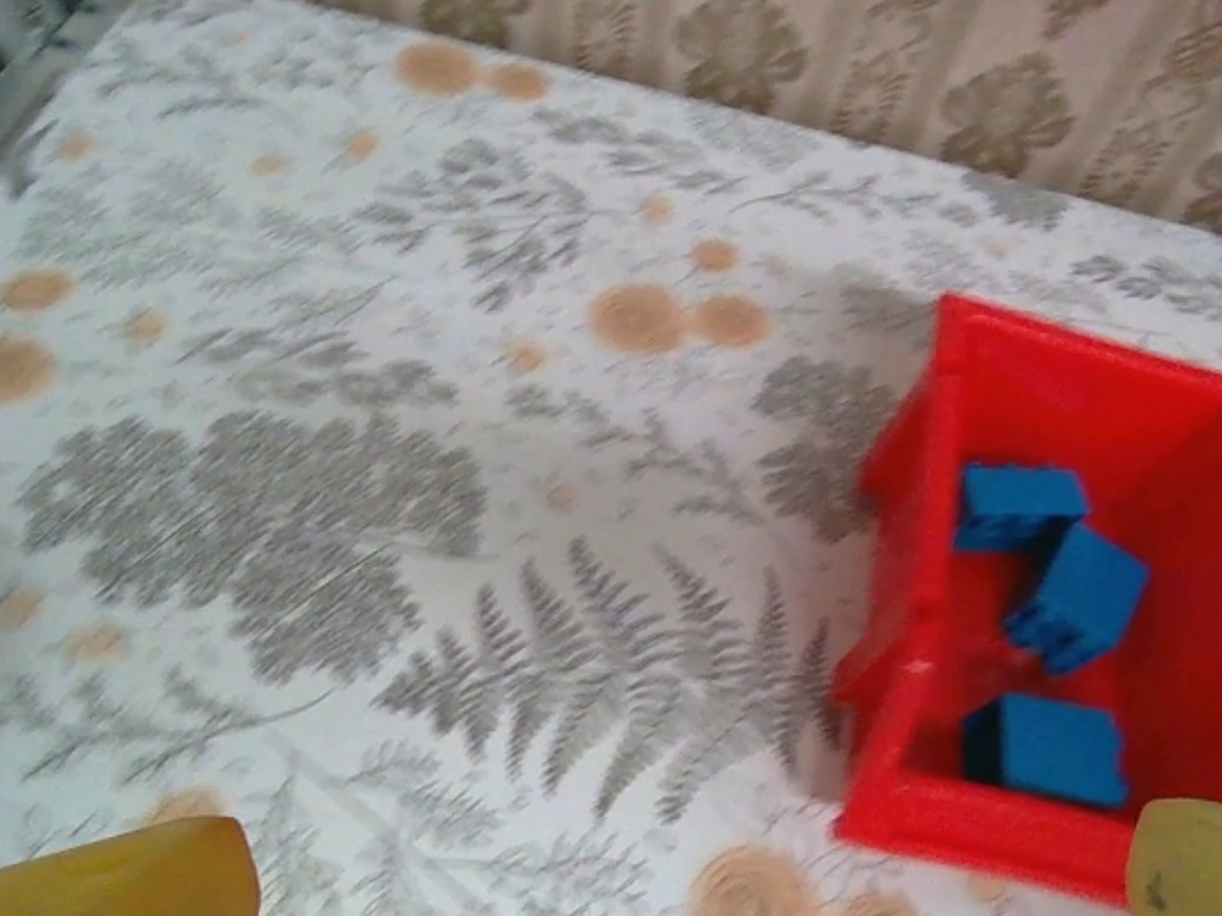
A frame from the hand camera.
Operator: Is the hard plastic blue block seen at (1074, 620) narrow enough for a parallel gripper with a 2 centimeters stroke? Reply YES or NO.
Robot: NO
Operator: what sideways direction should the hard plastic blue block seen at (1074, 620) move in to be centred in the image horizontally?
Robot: left
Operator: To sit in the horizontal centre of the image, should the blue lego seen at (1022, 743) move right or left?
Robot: left
